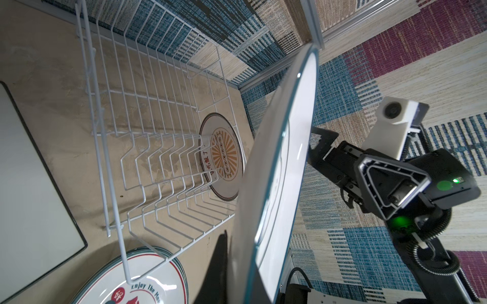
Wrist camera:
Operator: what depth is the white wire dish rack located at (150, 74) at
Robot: 0.435 metres
